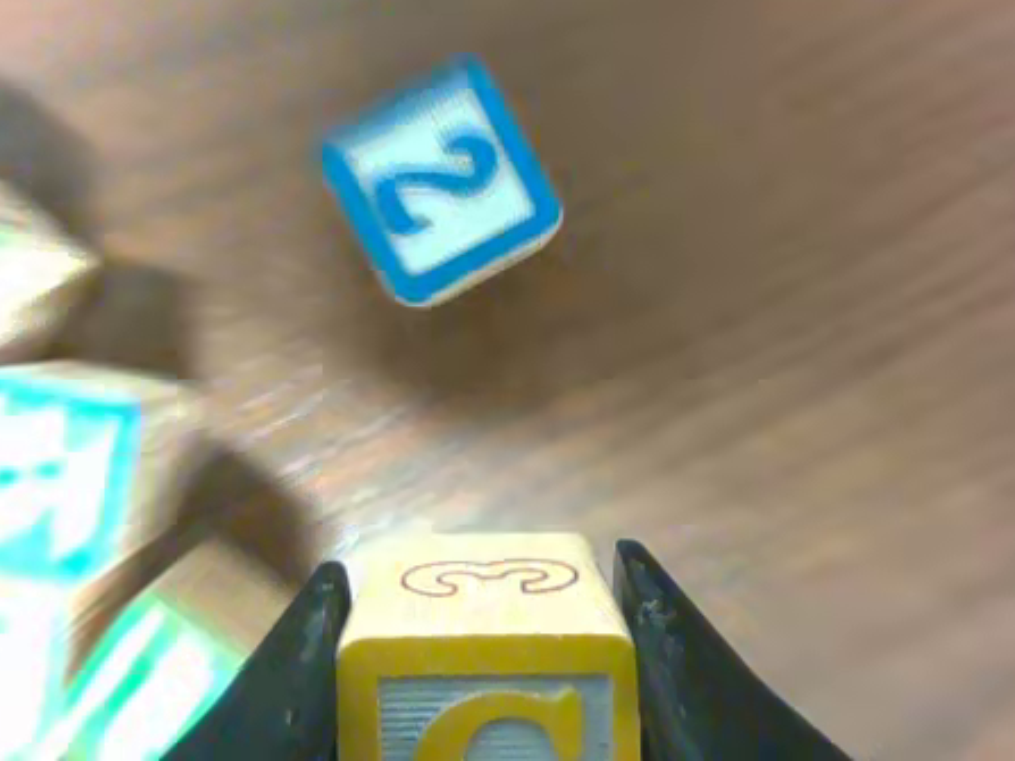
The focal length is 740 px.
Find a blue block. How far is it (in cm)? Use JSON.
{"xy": [439, 180], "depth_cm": 11.6}
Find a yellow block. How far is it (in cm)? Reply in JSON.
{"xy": [480, 675], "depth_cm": 7.3}
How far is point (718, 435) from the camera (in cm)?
14.7
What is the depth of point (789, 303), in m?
0.146
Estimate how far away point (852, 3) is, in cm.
14.3
